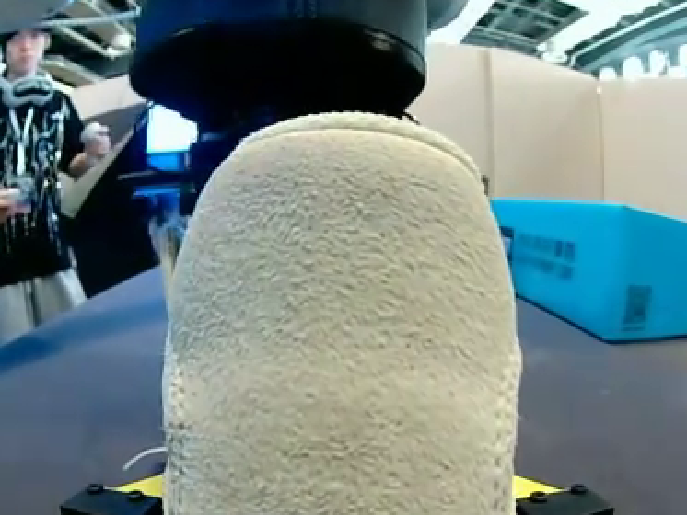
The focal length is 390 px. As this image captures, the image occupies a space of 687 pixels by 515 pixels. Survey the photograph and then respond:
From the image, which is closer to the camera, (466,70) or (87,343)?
(87,343)

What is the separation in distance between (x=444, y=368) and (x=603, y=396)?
9.57 inches

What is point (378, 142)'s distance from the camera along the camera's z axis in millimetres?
71

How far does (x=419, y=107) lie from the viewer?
1916 mm

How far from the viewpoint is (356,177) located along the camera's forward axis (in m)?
0.068

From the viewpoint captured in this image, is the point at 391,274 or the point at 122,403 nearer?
the point at 391,274

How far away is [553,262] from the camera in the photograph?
0.435 meters

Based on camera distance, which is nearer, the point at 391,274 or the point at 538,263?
the point at 391,274

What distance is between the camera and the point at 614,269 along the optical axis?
0.324 meters

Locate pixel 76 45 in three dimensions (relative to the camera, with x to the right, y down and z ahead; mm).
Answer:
(-3313, -2928, 3551)

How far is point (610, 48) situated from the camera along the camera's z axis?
363.3 cm

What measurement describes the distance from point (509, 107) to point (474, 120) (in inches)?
9.36

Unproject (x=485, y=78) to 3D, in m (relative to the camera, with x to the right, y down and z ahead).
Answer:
(0.769, -1.025, 1.897)

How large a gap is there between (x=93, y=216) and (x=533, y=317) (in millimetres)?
1809

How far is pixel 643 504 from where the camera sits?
110 mm

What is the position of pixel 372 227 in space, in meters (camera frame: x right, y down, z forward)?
(0.005, -0.005, 0.065)

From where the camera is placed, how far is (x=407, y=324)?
0.201ft

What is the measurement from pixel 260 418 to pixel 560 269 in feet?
1.494

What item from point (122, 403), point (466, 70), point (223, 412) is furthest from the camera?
point (466, 70)

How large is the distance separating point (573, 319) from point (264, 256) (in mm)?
429

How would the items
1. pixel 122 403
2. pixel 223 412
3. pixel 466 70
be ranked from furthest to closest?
pixel 466 70 > pixel 122 403 > pixel 223 412

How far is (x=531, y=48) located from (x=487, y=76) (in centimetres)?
375.2

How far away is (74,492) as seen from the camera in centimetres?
12.0
